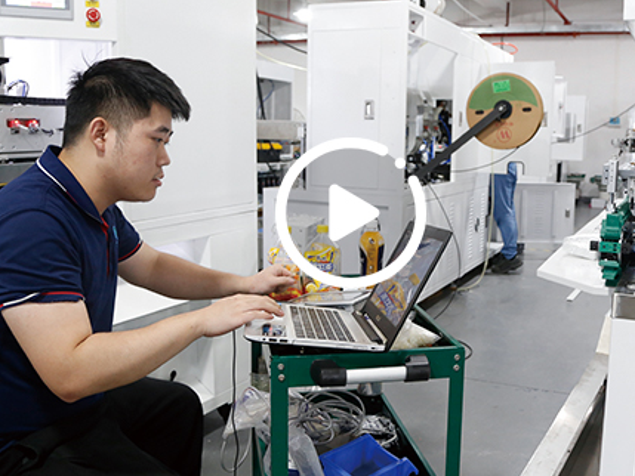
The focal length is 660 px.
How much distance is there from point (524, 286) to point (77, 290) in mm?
4417

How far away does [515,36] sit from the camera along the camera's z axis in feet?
32.0

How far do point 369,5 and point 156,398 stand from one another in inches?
108

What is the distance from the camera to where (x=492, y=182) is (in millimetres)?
5471

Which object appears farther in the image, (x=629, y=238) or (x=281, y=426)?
(x=629, y=238)

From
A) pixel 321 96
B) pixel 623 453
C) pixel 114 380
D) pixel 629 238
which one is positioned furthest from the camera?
pixel 321 96

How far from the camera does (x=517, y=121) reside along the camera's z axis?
3300 millimetres

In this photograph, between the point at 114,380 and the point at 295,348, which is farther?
the point at 295,348

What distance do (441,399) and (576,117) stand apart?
6.03 meters

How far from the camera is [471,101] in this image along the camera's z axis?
11.1ft

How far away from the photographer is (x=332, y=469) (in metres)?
1.63

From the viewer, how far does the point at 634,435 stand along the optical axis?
145 cm

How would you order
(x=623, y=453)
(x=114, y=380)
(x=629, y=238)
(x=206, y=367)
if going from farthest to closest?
(x=206, y=367), (x=629, y=238), (x=623, y=453), (x=114, y=380)

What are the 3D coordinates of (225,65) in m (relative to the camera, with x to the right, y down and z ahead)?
(-0.36, -0.68, 2.60)

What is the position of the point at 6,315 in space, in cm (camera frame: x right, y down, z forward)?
(-55, 14, 120)

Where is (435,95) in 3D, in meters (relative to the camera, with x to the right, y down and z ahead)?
(0.83, -1.00, 4.50)

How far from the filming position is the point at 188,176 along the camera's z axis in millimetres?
2506

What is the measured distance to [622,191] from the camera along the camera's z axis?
2.29 m

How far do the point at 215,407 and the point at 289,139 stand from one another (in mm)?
2655

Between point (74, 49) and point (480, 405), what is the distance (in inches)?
90.8

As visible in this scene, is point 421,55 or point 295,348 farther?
point 421,55

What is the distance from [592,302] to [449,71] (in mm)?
1950

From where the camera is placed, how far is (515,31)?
366 inches
